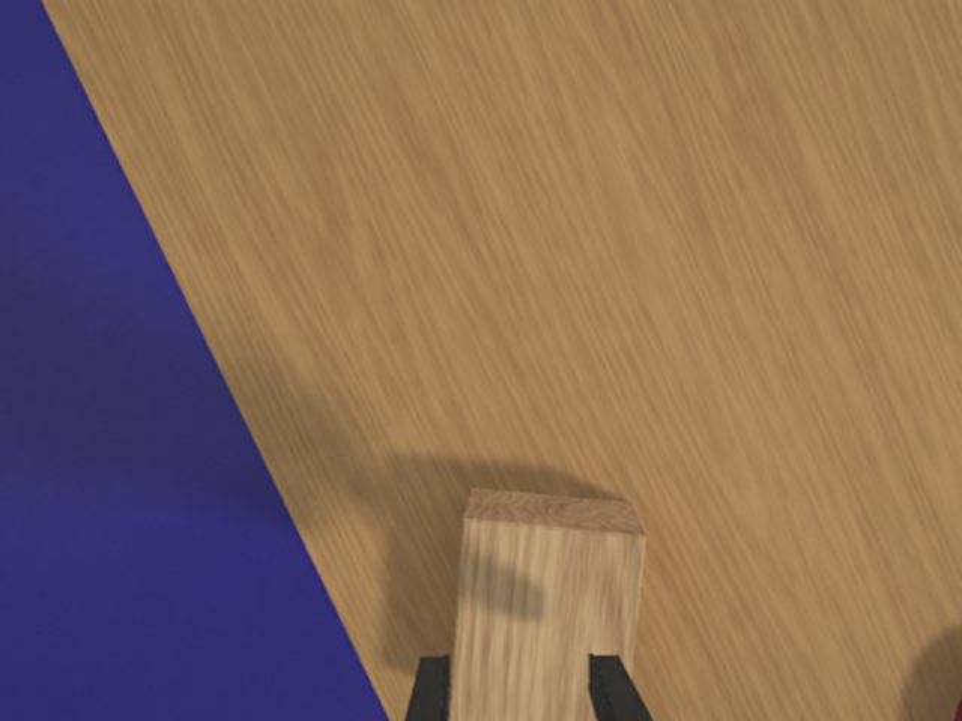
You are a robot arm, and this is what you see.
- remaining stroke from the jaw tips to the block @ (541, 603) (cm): 1.9
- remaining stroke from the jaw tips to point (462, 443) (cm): 5.0
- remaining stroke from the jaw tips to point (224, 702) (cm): 5.4
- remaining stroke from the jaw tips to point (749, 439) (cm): 4.3
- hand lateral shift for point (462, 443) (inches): left 0.5
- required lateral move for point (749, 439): right
